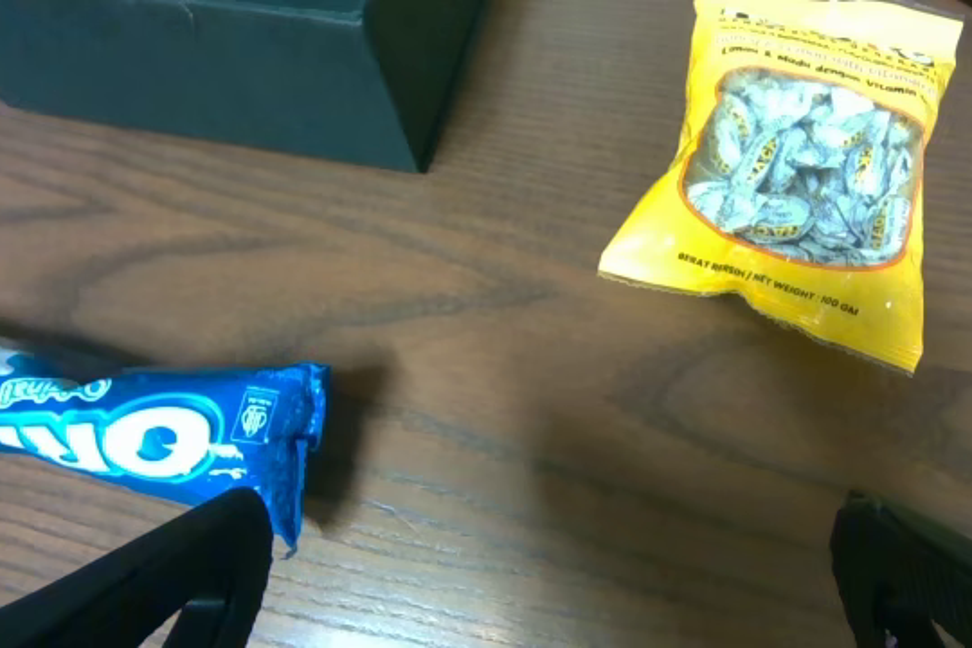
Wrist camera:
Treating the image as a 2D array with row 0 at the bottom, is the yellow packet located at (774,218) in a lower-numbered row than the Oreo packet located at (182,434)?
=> No.
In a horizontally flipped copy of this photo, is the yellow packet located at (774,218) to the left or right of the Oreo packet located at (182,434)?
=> Left.
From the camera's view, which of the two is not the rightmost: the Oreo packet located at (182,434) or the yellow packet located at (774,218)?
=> The Oreo packet.
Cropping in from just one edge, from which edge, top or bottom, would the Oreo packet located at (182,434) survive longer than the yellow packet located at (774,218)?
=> Top.
